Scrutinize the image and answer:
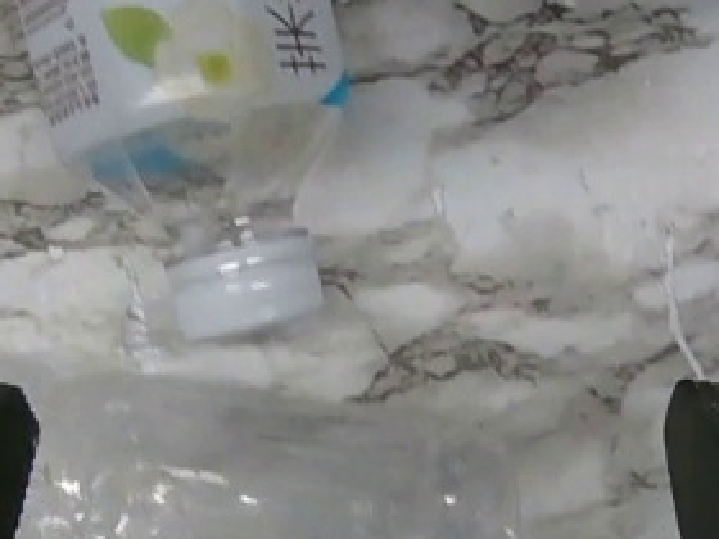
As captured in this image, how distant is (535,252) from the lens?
0.27 metres

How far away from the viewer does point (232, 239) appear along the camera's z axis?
23.1cm

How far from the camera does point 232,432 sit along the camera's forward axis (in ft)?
0.85

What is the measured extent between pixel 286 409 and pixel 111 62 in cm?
9.4

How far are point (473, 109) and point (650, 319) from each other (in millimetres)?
66

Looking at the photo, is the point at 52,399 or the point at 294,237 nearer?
the point at 294,237

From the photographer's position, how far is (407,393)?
0.26 m

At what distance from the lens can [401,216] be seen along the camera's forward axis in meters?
0.27

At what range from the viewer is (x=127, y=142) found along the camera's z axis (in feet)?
0.69

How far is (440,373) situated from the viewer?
10.32 inches

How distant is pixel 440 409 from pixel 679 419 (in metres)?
0.12

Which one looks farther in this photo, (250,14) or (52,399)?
(52,399)

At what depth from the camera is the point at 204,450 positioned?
0.26 m

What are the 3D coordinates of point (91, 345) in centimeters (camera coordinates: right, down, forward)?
(-6.2, 1.8, 26.0)

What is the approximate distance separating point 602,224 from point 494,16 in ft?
0.19

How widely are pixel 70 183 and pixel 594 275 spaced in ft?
0.41

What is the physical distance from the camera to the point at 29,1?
0.711 feet

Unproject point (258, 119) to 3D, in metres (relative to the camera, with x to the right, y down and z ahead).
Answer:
(-0.019, -0.028, 0.210)

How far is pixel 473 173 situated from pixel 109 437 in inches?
4.14

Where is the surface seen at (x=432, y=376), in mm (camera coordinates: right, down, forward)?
(17, 25, 262)
